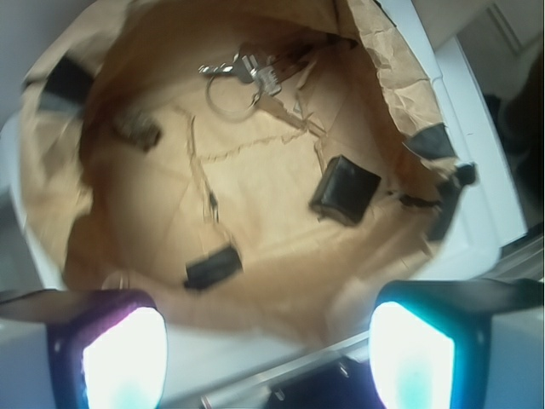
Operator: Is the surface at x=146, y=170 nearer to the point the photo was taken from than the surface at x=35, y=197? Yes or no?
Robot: no
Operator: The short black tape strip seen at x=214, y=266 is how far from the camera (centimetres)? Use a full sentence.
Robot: The camera sees the short black tape strip seen at x=214, y=266 at a depth of 25.0 centimetres.
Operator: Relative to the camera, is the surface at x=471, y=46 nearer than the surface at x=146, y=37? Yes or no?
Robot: no
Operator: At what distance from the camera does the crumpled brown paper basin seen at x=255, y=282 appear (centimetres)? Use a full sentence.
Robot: From the lens, the crumpled brown paper basin seen at x=255, y=282 is about 23.7 centimetres away.
